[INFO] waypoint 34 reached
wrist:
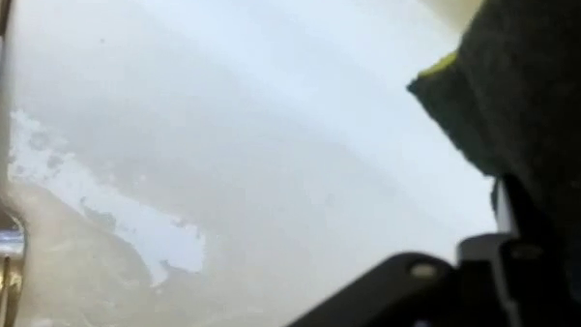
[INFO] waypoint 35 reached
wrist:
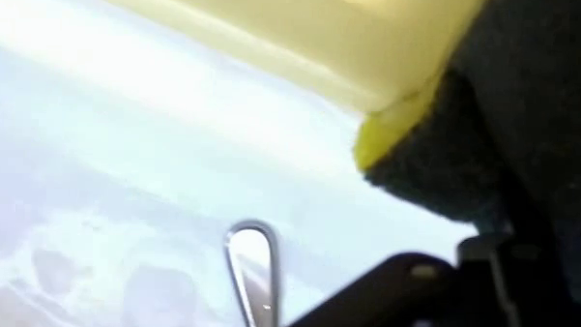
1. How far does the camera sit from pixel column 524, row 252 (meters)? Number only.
0.122
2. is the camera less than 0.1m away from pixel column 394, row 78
no
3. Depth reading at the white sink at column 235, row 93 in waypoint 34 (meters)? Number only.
0.357
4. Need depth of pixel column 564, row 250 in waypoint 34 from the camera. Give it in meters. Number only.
0.136
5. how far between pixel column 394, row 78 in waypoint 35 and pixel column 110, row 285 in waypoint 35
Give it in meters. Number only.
0.247
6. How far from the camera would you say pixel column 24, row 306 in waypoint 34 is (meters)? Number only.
0.383
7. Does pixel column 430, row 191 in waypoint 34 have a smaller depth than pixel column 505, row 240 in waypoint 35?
no
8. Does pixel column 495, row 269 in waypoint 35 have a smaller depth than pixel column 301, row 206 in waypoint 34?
yes
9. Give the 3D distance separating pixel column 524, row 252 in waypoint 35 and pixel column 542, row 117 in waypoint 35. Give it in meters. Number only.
0.025
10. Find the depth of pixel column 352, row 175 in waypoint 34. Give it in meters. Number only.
0.377
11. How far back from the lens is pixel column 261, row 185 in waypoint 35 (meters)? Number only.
0.354
